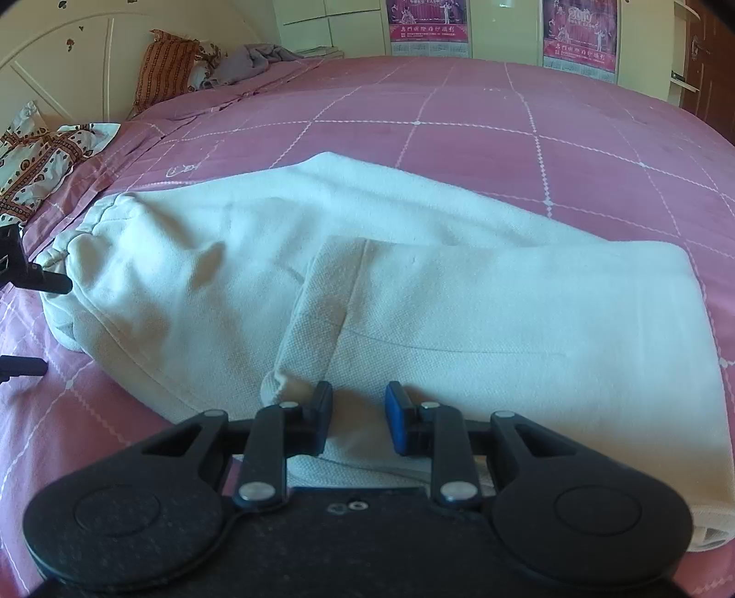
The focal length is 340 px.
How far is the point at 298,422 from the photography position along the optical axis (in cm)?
9.9

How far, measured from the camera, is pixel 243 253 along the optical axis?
9.42 inches

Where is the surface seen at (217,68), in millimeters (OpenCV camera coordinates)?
(-499, -850, 888)

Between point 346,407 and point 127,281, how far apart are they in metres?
0.209

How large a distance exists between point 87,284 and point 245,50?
3.742 feet

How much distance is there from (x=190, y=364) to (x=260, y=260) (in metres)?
0.093

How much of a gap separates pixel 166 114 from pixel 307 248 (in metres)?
0.758

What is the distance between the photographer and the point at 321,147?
374 millimetres

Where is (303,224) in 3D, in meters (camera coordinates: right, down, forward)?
(-0.043, -0.068, 0.254)

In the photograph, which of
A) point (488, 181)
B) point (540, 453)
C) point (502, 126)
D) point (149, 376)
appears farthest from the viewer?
point (502, 126)

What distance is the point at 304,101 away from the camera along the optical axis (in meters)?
0.521

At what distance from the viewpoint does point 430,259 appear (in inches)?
7.04

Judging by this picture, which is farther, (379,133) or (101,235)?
(379,133)

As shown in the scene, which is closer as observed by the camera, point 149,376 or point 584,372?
point 584,372

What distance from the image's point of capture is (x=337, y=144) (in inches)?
14.64

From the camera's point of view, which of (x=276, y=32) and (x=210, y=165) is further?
(x=276, y=32)

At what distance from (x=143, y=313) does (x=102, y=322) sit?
0.034 meters

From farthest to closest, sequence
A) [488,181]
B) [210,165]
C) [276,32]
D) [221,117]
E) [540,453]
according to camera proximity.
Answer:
[276,32] → [221,117] → [210,165] → [488,181] → [540,453]

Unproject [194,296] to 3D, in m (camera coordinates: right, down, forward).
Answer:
(-0.104, -0.011, 0.197)

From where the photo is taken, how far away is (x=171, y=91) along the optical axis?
0.774 m

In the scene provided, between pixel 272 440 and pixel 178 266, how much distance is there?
203 mm

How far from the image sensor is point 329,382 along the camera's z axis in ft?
0.451

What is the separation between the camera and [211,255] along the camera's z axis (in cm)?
23.7
